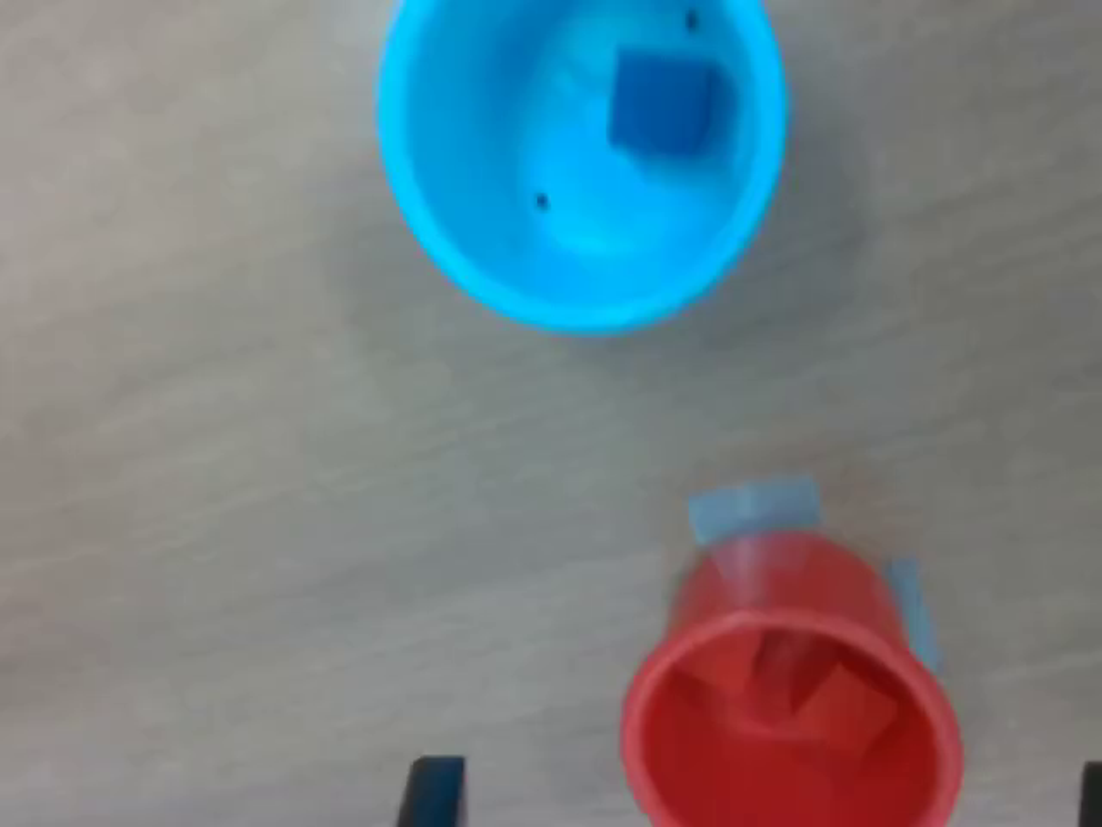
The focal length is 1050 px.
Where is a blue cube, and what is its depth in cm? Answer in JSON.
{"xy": [663, 93], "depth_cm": 28.7}
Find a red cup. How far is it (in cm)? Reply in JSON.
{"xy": [782, 707], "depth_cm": 37.5}
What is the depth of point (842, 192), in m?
0.319
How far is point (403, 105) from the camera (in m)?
0.266
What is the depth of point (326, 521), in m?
0.397
